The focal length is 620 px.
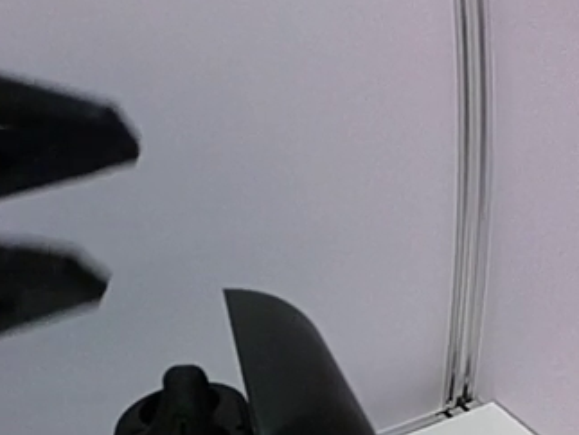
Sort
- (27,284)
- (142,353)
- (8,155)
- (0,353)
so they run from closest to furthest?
(27,284)
(8,155)
(0,353)
(142,353)

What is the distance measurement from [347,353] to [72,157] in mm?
659

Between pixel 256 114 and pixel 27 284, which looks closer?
pixel 27 284

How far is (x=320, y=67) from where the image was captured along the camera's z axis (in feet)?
2.058

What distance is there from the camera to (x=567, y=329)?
0.639 m

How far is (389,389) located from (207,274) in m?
0.313

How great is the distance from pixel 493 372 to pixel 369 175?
1.054 feet

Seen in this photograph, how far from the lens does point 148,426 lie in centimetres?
9.2

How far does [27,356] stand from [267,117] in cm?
34.6

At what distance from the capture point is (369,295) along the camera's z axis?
2.387 feet

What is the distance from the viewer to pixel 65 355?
0.591 metres

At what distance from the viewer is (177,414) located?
0.287 feet

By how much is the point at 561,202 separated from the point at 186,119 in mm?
401

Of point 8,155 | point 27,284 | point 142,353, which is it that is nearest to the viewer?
point 27,284

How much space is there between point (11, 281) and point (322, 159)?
57.7 centimetres

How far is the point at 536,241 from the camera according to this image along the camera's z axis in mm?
665

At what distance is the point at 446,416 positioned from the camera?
78.8 centimetres

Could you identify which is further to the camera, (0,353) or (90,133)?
(0,353)

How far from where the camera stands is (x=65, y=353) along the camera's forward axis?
59.2 cm

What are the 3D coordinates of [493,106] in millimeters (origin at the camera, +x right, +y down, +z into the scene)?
(241, -132, 692)

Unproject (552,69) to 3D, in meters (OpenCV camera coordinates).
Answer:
(0.278, -0.158, 0.596)

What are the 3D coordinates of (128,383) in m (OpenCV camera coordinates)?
(-0.172, 0.179, 0.629)

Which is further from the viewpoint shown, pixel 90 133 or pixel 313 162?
pixel 313 162
